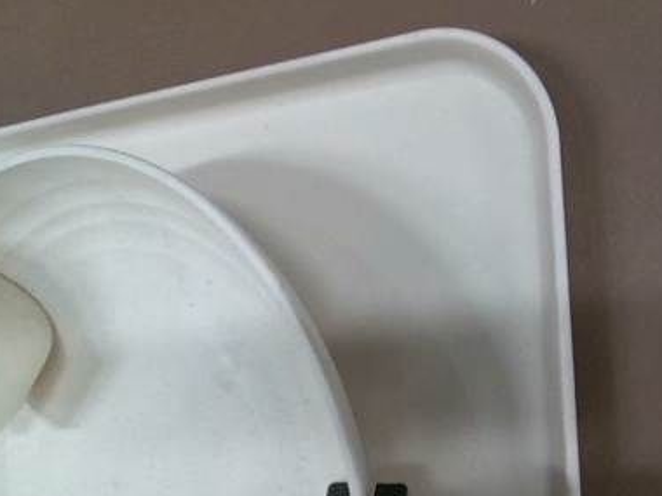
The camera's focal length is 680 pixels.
**What depth does the camera see the surface at column 617, row 9 at (cm)?**
16.6

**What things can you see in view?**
A white tray with rounded corners on a brown surface, a round white dish on the tray, a smooth cream-coloured object in the dish, and two black gripper tips.

**in the picture how much farther away the plate at column 164, row 430 is than the tray at column 443, row 239
(in cm)**
2.9

**How far away from the viewer does the surface at column 589, row 21 sit (cm)?**
17.0

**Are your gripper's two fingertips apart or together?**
Apart

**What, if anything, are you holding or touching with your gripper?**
Your black fingertips appear on either side of the white round dish's rim, but it isn't clear whether they are touching it.

**Who's farther from the camera here, the surface at column 119, row 131 or the surface at column 340, row 404?**
surface at column 119, row 131

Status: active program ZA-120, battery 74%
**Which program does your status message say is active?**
Program ZA-120

